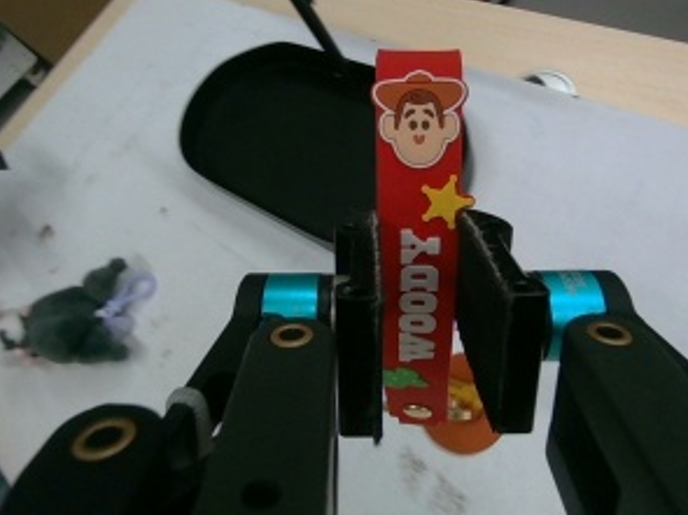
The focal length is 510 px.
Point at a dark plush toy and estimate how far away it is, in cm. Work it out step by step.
Position in the image: (73, 332)
Endpoints: (57, 292), (94, 360)
Span in pixels = √((94 - 57)² + (360 - 292)²) = 77 px
True span ≈ 6.8 cm
Distance = focal length × true span / span in pixels = 510 × 6.8 / 77 = 45.0 cm
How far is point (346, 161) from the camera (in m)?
0.428
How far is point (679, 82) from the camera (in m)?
0.373
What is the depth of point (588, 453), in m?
0.064
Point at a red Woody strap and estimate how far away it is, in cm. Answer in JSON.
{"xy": [418, 89], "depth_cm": 9.8}
